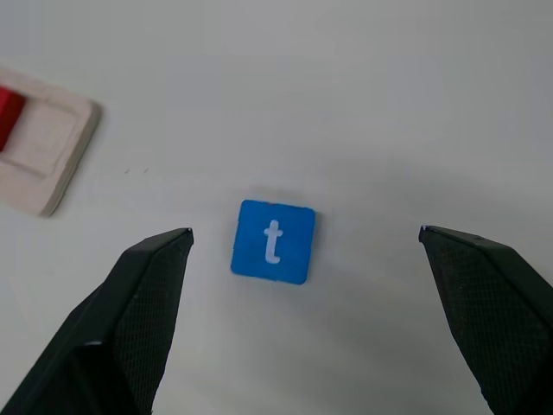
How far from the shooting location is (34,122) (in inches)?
6.79

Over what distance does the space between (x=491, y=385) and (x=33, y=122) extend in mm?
212

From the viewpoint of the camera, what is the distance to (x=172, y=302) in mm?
84

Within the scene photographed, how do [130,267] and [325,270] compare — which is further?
[325,270]

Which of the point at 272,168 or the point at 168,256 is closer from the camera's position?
the point at 168,256

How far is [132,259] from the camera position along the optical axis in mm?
74

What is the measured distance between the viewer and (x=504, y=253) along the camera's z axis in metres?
0.075

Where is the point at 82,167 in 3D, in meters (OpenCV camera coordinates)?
(-0.094, -0.021, 0.168)

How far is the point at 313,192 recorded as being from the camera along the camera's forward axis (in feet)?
0.512

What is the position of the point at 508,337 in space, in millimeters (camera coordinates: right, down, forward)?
(46, 25, 66)

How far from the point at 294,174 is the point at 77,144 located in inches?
4.28

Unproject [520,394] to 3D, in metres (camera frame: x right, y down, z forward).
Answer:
(0.046, 0.035, 0.063)

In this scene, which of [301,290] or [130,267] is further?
[301,290]

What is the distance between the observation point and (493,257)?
0.074 metres

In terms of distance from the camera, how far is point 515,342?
0.064 meters

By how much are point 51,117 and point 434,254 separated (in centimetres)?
18.5

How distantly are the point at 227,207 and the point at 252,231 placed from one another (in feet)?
0.063

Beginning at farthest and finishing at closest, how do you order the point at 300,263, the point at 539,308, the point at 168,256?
the point at 300,263 > the point at 168,256 > the point at 539,308

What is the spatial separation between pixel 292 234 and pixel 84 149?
4.44 inches

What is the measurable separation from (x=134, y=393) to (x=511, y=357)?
0.238 feet

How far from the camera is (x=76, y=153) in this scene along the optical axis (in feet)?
0.552

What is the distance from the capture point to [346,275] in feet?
0.480

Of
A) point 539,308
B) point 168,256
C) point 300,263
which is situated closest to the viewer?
point 539,308
